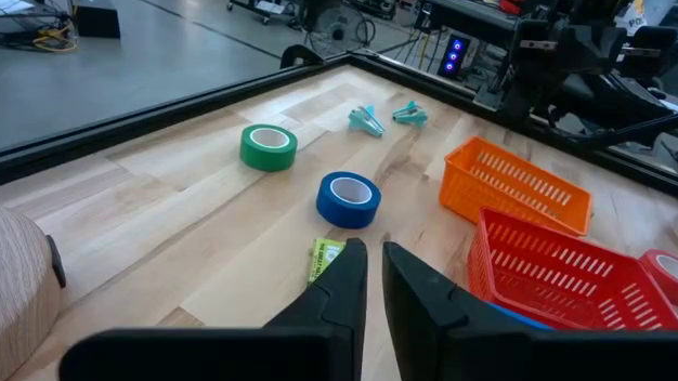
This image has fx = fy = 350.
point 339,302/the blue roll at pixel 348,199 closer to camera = Point 339,302
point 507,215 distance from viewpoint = 31.9 centimeters
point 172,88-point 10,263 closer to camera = Point 10,263
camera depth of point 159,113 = 39.6 centimeters
